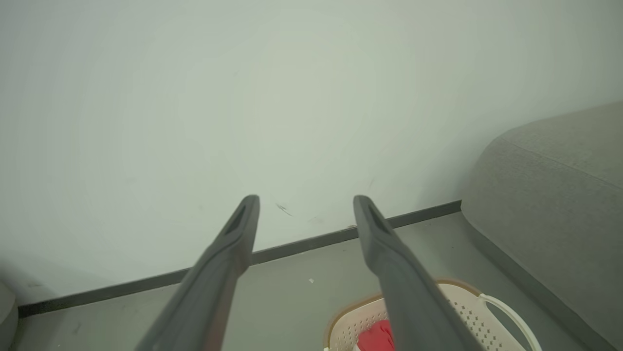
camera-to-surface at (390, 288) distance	2.8 in
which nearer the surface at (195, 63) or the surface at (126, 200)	the surface at (195, 63)
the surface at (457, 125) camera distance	23.9 in
